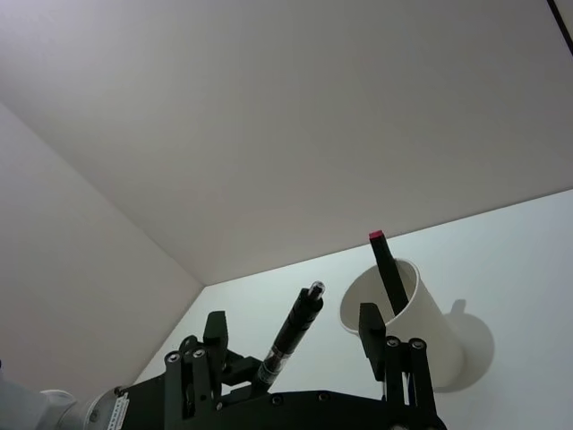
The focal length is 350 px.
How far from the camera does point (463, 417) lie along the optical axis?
315mm

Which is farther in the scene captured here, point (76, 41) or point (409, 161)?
point (76, 41)

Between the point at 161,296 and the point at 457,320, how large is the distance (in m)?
0.776

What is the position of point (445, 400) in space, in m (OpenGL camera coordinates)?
(0.155, -0.179, -0.336)

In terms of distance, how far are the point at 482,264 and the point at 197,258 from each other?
2.367 ft

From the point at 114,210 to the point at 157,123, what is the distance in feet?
1.255

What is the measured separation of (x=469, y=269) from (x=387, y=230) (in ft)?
0.566

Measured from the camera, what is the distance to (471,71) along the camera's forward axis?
1.245 ft

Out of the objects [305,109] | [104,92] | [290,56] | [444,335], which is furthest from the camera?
[104,92]

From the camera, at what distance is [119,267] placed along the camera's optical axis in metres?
0.904

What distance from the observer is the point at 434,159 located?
0.471 metres

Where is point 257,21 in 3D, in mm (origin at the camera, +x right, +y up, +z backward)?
(-34, 246, -445)

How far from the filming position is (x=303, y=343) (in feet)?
1.805

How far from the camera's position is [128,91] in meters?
0.630

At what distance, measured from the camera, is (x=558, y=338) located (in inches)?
12.24

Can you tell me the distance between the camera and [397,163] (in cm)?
49.8

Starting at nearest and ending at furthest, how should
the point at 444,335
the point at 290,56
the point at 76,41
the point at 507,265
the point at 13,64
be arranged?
the point at 444,335, the point at 507,265, the point at 290,56, the point at 76,41, the point at 13,64

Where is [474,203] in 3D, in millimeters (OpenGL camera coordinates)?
(265, 16, -489)

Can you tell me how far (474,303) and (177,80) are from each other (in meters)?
0.528

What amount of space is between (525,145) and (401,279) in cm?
22.5

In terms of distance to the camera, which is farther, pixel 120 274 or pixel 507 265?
pixel 120 274

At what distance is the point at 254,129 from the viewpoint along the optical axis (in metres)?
0.569

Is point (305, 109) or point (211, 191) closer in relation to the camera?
point (305, 109)
